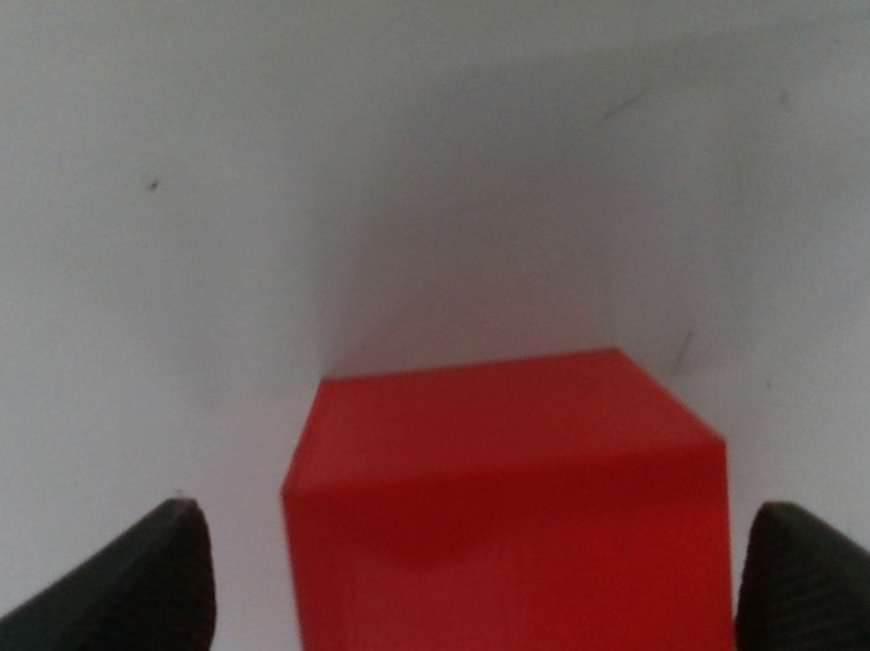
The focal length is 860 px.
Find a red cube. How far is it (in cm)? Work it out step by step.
Position in the image: (508, 517)
Endpoints: (284, 518), (727, 518)
Apparent size = 727 - 284 = 443 px
Real size ≈ 5.4 cm
Distance = focal length × real size / apparent size = 860 × 5.4 / 443 = 10.5 cm
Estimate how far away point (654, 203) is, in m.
0.137
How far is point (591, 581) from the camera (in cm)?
10.3
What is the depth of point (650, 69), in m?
0.134
